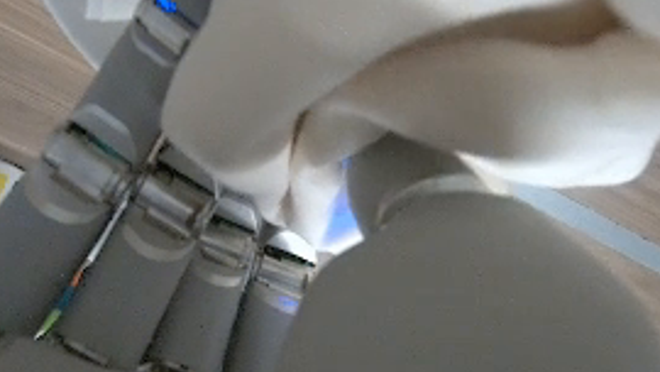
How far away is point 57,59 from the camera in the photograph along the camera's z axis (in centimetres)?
29.2

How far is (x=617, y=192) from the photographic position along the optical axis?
0.263 meters

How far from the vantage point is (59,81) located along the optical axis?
311mm

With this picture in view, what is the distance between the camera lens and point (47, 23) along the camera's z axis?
10.48 inches

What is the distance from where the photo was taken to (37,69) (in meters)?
0.305
